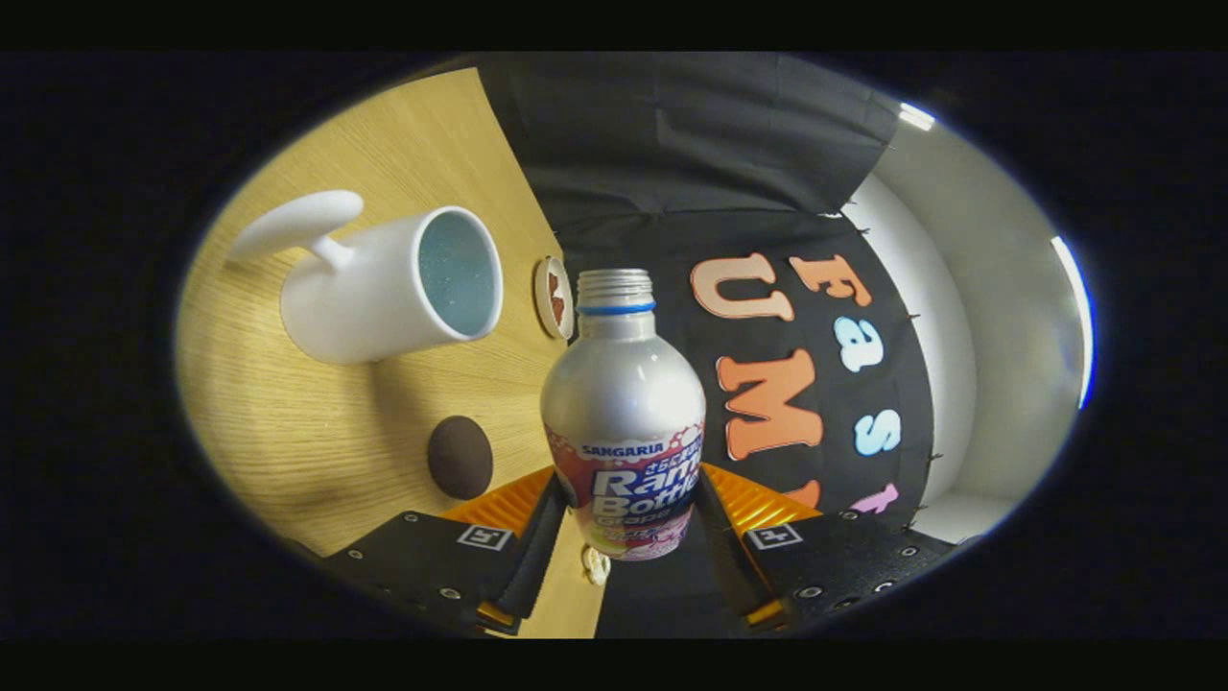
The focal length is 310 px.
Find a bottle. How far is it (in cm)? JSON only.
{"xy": [625, 406], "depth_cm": 9.6}
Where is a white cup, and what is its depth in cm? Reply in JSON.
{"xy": [394, 294], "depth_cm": 8.4}
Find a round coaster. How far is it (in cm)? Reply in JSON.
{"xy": [552, 286], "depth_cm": 57.4}
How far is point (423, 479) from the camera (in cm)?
19.4
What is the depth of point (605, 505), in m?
0.111
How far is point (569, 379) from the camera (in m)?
0.103
